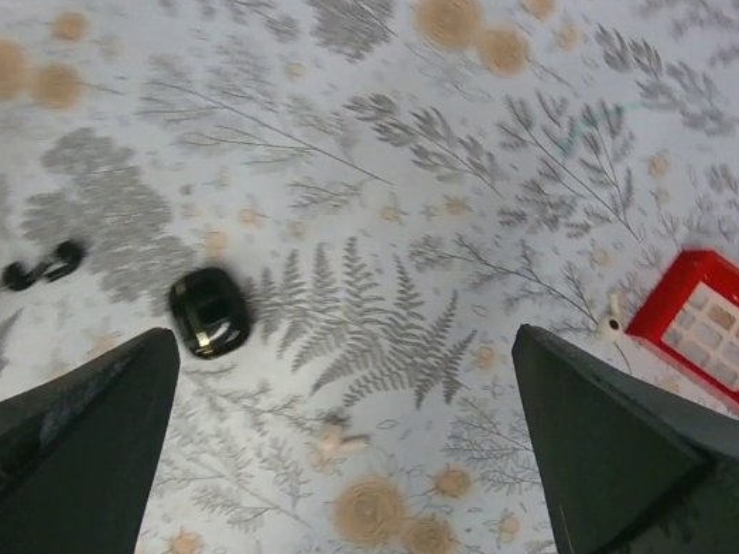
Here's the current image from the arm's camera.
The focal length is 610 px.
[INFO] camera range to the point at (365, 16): 38.0 cm
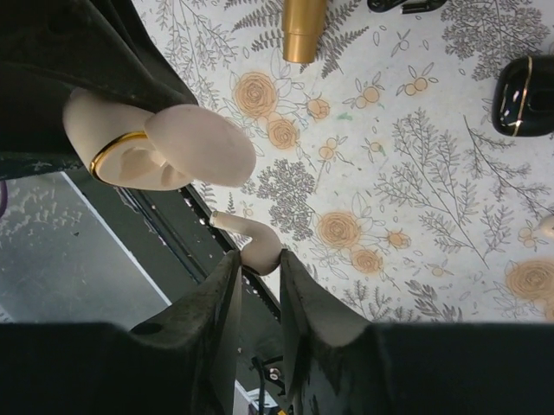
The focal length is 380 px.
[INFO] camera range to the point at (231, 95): 33.6 cm
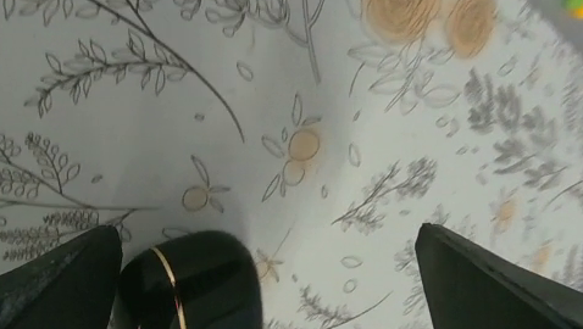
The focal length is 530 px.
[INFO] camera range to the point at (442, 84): 21.3 cm
